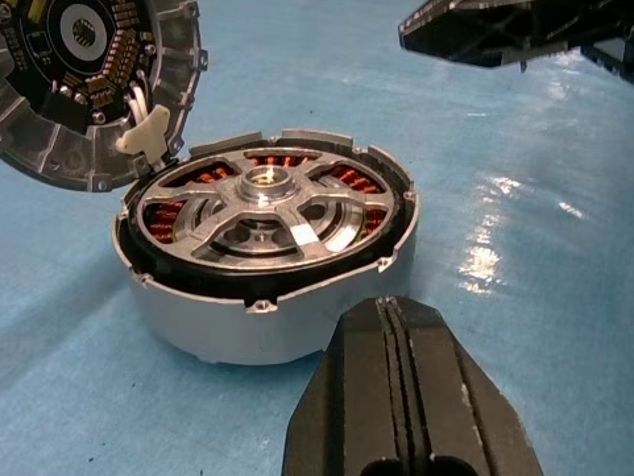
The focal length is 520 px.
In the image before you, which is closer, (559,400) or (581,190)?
(559,400)

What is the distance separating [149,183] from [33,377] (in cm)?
7.2

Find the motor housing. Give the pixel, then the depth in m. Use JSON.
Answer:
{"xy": [265, 306], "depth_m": 0.140}

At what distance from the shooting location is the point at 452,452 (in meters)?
0.060

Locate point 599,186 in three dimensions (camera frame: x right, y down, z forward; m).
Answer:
(0.128, -0.023, 0.230)

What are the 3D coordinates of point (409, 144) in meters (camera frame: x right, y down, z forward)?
(0.045, -0.046, 0.253)

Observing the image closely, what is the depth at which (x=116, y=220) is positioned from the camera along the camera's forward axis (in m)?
0.166

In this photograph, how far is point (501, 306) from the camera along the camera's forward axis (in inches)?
6.89

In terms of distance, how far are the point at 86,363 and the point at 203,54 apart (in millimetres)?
110

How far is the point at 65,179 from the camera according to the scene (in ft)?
0.509

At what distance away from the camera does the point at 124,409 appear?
15.6 cm

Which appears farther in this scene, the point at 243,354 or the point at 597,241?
the point at 597,241

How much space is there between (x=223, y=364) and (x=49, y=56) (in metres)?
0.102

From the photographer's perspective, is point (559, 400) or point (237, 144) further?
point (237, 144)

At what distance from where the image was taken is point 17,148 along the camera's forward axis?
13.9cm

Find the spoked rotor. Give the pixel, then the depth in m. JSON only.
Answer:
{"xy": [265, 206], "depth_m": 0.162}

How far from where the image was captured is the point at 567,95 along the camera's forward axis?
0.288 meters

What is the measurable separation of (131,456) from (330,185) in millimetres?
101

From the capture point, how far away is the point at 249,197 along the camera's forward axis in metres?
0.165
